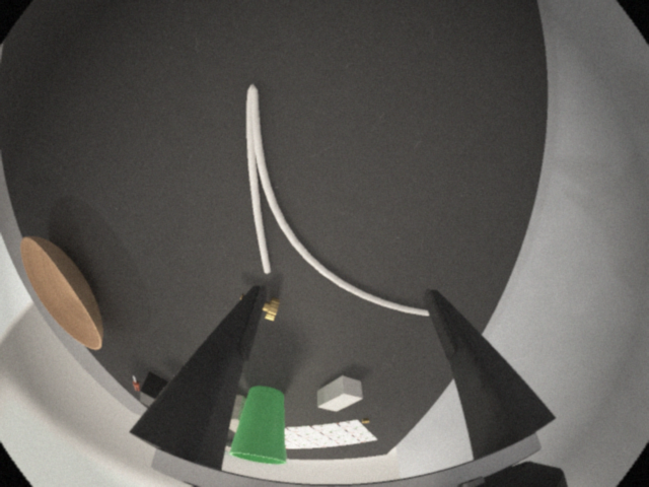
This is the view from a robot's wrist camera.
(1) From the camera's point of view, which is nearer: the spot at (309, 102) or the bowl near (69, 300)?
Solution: the spot at (309, 102)
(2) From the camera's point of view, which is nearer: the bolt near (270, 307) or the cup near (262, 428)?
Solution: the bolt
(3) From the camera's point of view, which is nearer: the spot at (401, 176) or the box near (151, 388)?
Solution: the spot at (401, 176)
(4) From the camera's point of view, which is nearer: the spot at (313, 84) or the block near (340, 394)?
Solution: the spot at (313, 84)
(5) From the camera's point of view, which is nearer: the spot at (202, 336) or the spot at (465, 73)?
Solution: the spot at (465, 73)
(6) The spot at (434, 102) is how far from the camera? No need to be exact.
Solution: approx. 12 centimeters
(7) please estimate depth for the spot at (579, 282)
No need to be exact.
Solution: approx. 12 centimeters
